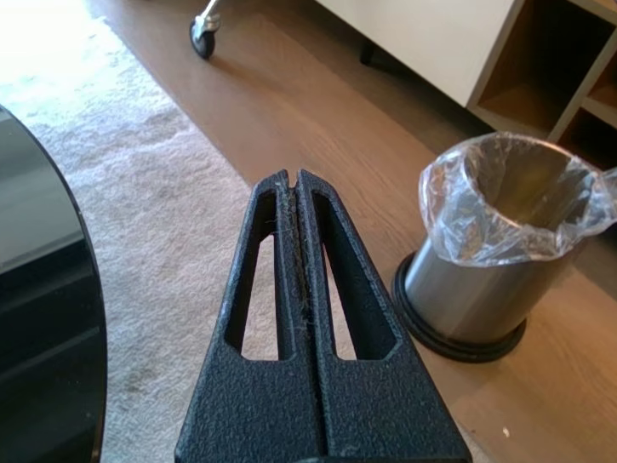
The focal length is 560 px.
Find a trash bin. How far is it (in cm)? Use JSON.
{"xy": [487, 263], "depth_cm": 68.3}
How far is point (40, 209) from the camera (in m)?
0.458
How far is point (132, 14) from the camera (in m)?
1.583
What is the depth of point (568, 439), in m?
0.841
